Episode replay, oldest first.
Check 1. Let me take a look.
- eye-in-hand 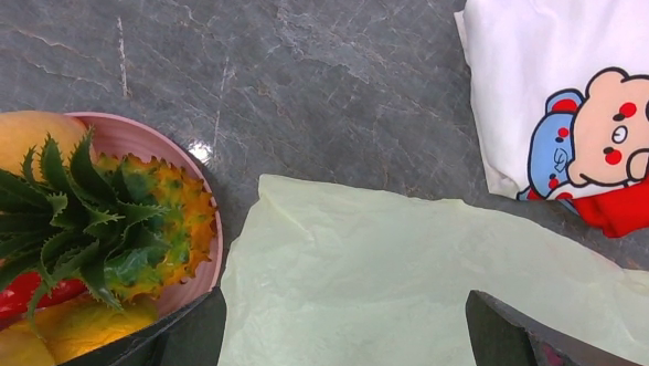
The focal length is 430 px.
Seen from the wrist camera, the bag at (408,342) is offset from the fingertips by 31 mm to the right.
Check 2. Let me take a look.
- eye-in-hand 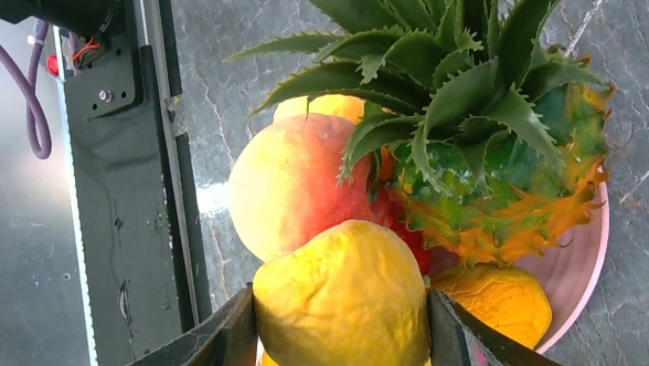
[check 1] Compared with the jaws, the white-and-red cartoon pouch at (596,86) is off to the right.
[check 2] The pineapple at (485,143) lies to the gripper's right.
